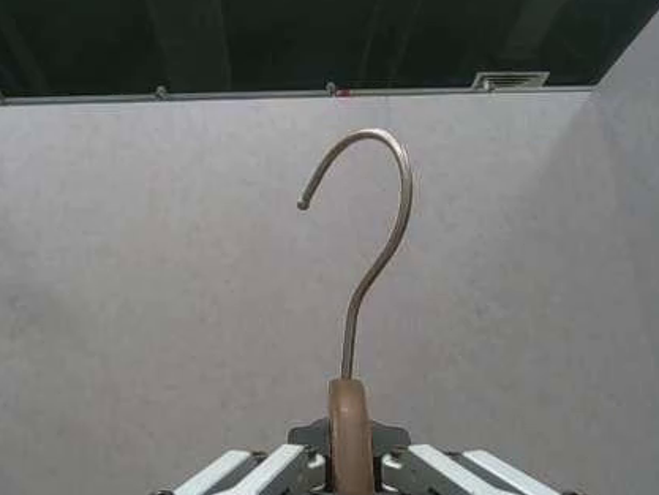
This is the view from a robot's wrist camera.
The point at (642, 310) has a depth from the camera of 1.67 m.
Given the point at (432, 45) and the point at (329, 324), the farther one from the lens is the point at (432, 45).
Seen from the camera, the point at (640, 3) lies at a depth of 4.29 m.
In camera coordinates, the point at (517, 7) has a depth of 3.85 m.
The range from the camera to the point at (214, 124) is 1.74 m.
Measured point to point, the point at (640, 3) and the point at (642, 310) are 3.41 m apart.
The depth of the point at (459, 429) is 1.50 m.
